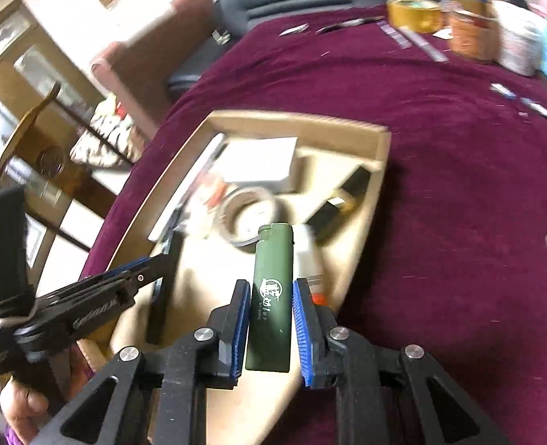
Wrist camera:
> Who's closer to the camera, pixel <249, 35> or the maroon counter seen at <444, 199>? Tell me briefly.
The nearer one is the maroon counter seen at <444, 199>.
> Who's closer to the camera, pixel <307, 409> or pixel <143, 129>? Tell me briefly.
The nearer one is pixel <307, 409>.
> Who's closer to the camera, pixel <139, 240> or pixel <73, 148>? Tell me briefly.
The nearer one is pixel <139, 240>.
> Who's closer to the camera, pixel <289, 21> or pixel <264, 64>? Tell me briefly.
The nearer one is pixel <264, 64>.
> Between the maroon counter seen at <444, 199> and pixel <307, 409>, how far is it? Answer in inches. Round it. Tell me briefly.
Roughly 7 in in a straight line.
